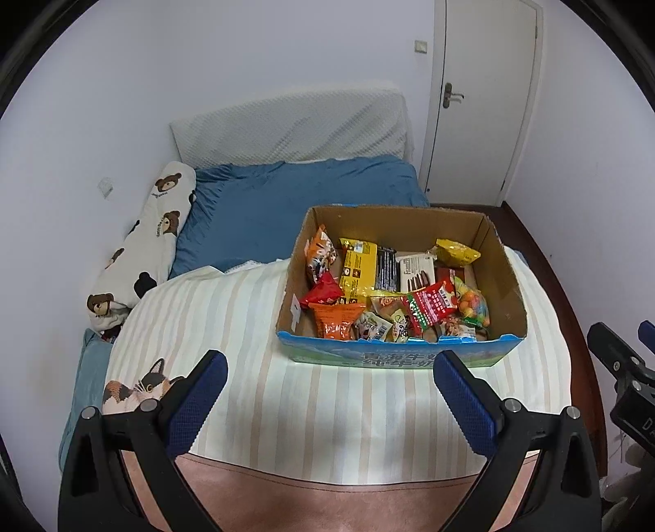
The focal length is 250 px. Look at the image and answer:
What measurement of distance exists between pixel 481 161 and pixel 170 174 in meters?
2.155

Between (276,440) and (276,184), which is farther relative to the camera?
(276,184)

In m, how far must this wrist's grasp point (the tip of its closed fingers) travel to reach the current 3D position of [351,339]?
0.228

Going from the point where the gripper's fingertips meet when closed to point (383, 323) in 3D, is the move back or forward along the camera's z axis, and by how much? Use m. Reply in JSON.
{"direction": "forward", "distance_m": 0.209}

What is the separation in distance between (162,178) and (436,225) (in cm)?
143.0

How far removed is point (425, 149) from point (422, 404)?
170.7 cm

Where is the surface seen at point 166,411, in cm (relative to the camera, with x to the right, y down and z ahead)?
(-5.3, 4.4, 6.1)

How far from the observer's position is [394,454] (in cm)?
26.6

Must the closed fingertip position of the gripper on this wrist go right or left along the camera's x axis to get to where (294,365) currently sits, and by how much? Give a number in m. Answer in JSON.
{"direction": "left", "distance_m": 0.049}

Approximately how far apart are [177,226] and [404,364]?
1.155 meters

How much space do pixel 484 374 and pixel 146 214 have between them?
1444 millimetres

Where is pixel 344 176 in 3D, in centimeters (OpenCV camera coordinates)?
(8.9, -55.0, 129.0)

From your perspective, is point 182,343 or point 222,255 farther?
point 222,255

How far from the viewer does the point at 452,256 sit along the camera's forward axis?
15.50 inches

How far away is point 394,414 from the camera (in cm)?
30.0

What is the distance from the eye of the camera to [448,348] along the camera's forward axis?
257 millimetres

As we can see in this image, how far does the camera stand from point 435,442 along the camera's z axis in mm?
266

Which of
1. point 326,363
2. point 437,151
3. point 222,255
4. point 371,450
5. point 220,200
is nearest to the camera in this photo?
point 371,450

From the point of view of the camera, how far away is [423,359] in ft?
0.975

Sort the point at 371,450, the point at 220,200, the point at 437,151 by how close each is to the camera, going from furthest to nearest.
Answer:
the point at 437,151, the point at 220,200, the point at 371,450

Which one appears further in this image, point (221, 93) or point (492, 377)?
point (221, 93)

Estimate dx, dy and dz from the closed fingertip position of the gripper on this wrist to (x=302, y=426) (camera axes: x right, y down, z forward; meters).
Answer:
(-0.034, 0.171, 0.167)

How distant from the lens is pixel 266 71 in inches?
41.21

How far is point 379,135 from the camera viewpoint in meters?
1.353

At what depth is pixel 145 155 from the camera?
3.329 feet

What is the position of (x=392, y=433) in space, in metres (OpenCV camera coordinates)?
(0.089, 0.215, 0.284)

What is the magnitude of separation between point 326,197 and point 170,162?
102.9cm
